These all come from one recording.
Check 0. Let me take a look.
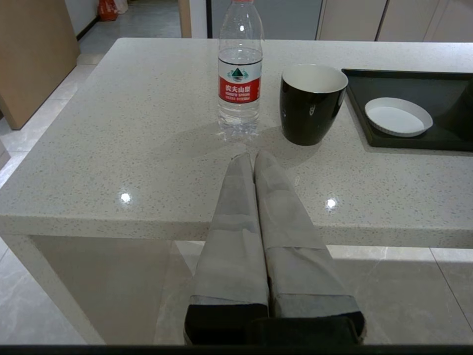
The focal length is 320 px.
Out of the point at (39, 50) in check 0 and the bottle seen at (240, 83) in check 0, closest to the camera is the bottle seen at (240, 83) in check 0.
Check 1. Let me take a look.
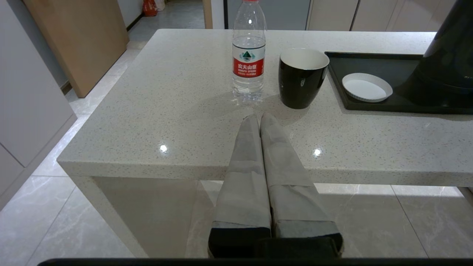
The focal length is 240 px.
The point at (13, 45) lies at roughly 1.240 metres from the camera.
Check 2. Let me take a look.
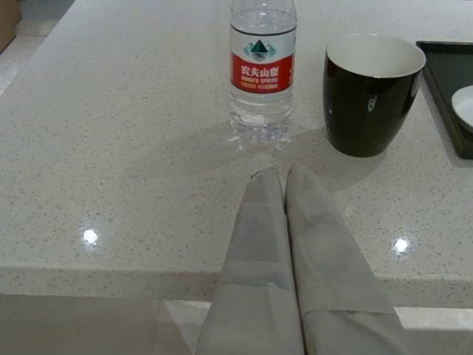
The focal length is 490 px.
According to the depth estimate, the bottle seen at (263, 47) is 0.446 metres from the camera.
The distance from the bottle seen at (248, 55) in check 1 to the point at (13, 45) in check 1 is 1.466 metres.
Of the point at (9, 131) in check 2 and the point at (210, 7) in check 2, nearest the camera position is the point at (9, 131) in check 2.
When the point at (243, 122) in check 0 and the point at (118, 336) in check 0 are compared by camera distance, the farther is the point at (118, 336) in check 0.
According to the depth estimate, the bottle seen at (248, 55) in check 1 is 0.436 metres from the camera.
